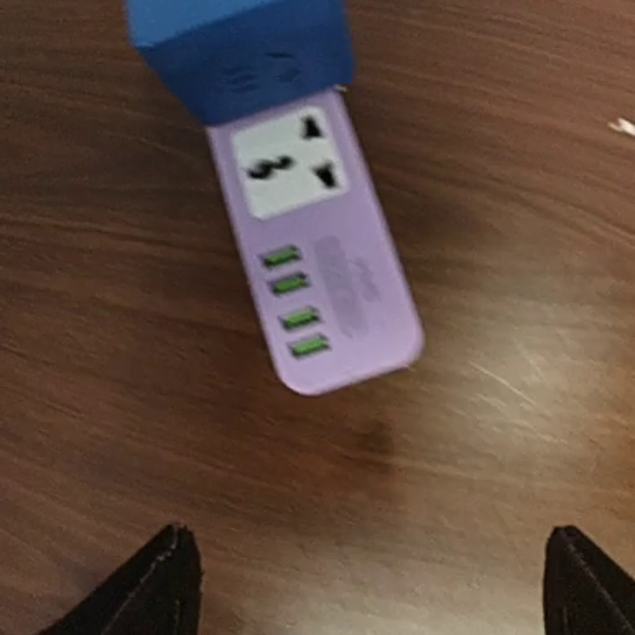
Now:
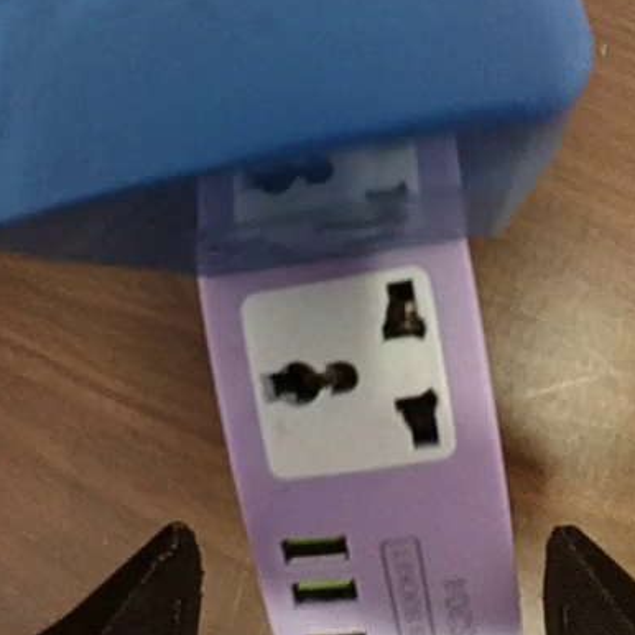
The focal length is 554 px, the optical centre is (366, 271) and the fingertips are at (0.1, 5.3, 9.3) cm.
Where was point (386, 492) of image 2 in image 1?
[315, 215]
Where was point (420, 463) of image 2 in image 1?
[329, 197]
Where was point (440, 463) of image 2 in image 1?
[340, 196]
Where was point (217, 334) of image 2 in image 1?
[221, 152]
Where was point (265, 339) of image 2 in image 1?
[244, 151]
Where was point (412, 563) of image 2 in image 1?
[334, 253]
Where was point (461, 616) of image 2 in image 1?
[368, 284]
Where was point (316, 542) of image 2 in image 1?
[282, 255]
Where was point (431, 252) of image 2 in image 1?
[317, 97]
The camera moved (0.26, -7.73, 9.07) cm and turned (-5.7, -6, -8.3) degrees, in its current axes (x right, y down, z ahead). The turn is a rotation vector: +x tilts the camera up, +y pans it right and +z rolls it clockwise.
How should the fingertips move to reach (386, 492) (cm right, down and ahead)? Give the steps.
In image 1: (315, 215)
Lens distortion: small
Corrected for the turn = (315, 215) rotated by (5.7, 6, 8.3) degrees = (385, 156)
Parallax in y = 156 - 492 = -336 px
Pixels from centre = 156 - 271 = -115 px
Depth = (focal length * move down - pixels from centre * move ahead) / parallax = (554 * (-7.73) - (-115) * 9.07) / (-336) = (-4282.42 - (-1043.05)) / (-336) = -3239.37 / (-336) = 9.6 cm
Right of the camera ≈ 0.4 cm
Down from the camera ≈ 4.0 cm
From the fingertips = (right, down, depth) - fingertips = (0.4, 4.0, 9.6) - (0.1, 5.3, 9.3) = (0.3, -1.3, 0.3) cm
Would closing now pinch that exact spot? maybe
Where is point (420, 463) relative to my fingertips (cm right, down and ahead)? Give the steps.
In image 1: (329, 197)
Lens distortion: small
Corrected for the turn = (329, 197) rotated by (5.7, 6, 8.3) degrees = (402, 140)
Parallax in y = 140 - 463 = -323 px
Pixels from centre = 140 - 271 = -131 px
Depth = (focal length * move down - pixels from centre * move ahead) / parallax = (554 * (-7.73) - (-131) * 9.07) / (-323) = (-4282.42 - (-1188.17)) / (-323) = -3094.25 / (-323) = 9.6 cm
Right of the camera = (x - centre x) * depth / focal length = (420 - 366) * 9.6 / 554 = 0.9 cm
Down from the camera = (y - centre y) * depth / focal length = (463 - 271) * 9.6 / 554 = 3.3 cm
From the fingertips = (right, down, depth) - fingertips = (0.9, 3.3, 9.6) - (0.1, 5.3, 9.3) = (0.8, -2.0, 0.3) cm
Would closing now pinch that exact spot? maybe
